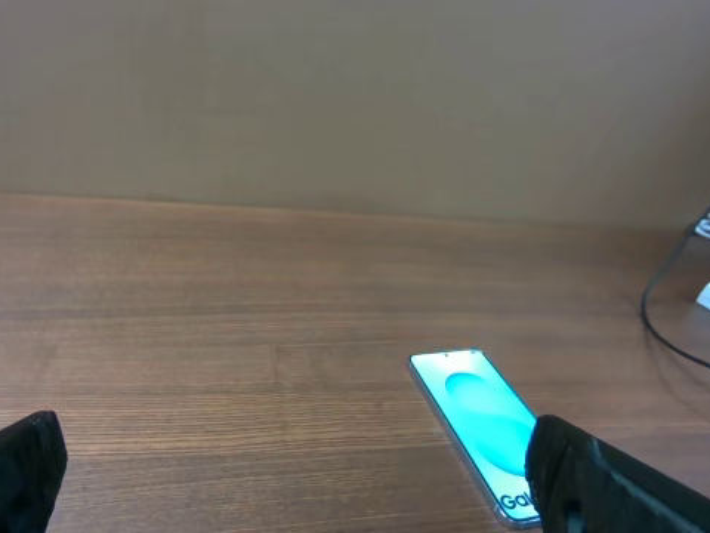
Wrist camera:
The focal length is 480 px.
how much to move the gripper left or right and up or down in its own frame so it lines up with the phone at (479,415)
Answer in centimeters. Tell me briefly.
The gripper should go 12.6cm to the right and 17.1cm down.
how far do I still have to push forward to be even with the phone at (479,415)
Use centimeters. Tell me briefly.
Still 18.9cm.
